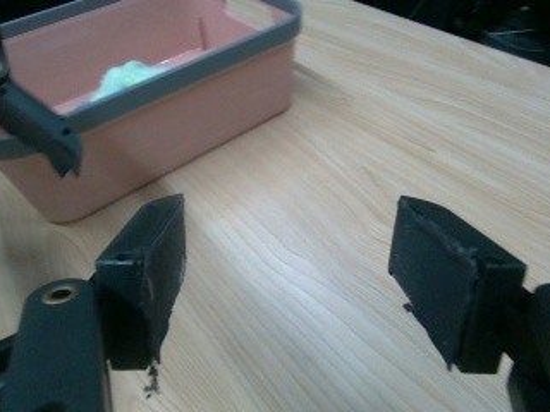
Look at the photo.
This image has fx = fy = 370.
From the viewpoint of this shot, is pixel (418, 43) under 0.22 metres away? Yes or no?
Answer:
No
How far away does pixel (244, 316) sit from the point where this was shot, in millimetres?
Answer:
224
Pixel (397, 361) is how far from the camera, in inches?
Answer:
8.1
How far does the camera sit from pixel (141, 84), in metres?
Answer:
0.238
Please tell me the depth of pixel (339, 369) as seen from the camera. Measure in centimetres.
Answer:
20.3
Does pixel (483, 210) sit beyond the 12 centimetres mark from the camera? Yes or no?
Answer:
Yes
